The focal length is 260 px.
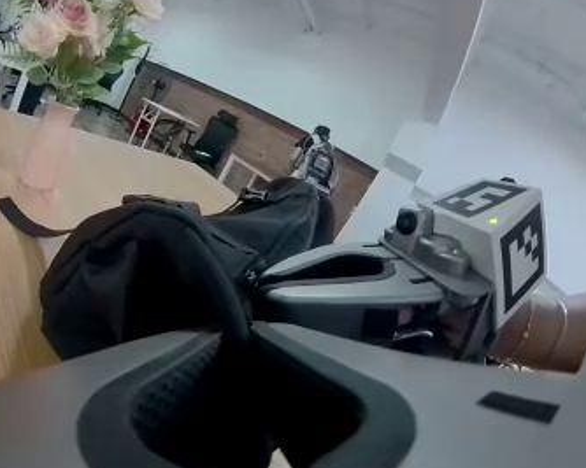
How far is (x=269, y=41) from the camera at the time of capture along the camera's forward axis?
3281 millimetres

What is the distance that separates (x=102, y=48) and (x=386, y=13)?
3738 mm

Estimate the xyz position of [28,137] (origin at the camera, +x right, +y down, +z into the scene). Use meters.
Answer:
(-0.511, -0.179, 0.337)

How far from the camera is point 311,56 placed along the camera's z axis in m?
3.145

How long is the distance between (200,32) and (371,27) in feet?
9.240

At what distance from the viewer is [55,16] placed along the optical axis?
0.120 m

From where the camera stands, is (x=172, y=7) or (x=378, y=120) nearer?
(x=378, y=120)

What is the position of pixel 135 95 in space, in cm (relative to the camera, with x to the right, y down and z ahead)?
(-292.9, -264.3, 403.2)

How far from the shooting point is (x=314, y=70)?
3.157 metres

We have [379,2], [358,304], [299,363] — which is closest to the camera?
[299,363]

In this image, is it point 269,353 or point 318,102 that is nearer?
point 269,353

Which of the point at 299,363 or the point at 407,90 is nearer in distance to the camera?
the point at 299,363

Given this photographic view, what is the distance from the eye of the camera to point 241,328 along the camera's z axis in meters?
0.104

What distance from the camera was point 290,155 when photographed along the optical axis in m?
3.393

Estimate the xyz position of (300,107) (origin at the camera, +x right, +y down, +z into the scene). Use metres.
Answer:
(0.150, -1.637, 3.257)

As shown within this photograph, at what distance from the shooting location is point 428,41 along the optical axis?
8.730 feet

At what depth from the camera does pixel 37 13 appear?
108mm

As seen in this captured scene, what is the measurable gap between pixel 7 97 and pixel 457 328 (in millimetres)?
3413

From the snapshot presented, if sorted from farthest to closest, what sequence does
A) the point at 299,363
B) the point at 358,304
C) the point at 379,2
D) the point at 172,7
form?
the point at 172,7
the point at 379,2
the point at 358,304
the point at 299,363

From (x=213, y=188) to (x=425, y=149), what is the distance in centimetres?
257.0

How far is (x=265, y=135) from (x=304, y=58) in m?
1.204

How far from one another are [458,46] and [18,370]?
2.144m

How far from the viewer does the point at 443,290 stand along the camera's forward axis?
14.9 cm
